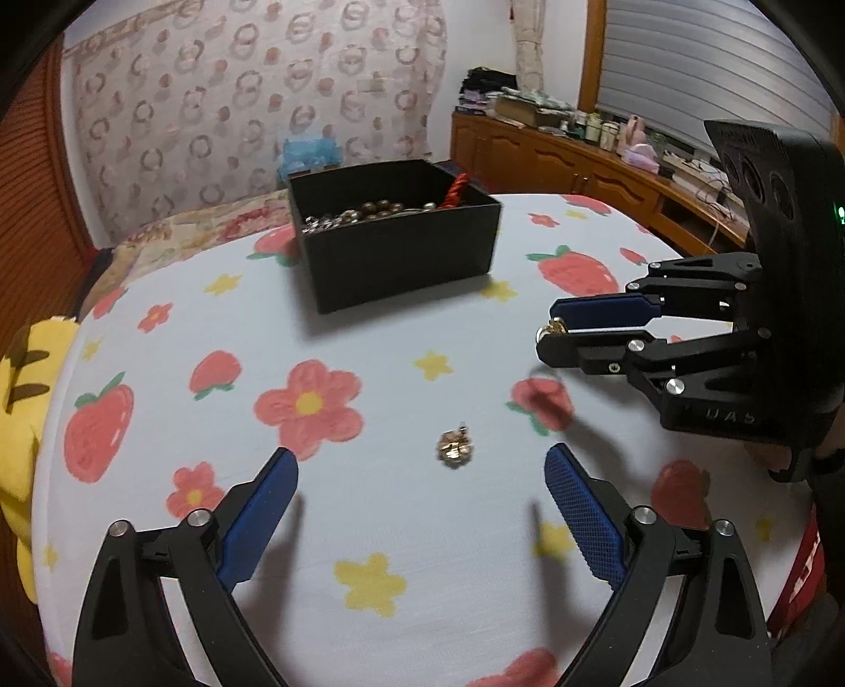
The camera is 5.2 inches above the table.
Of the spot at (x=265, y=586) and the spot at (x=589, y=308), the spot at (x=589, y=308) is higher.
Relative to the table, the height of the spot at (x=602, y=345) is 1.7 inches.
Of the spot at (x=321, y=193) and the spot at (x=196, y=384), the spot at (x=196, y=384) is lower.
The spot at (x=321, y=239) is 2.1 inches above the table.
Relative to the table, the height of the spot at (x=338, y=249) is 1.7 inches.
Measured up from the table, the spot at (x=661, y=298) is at 2.2 inches.
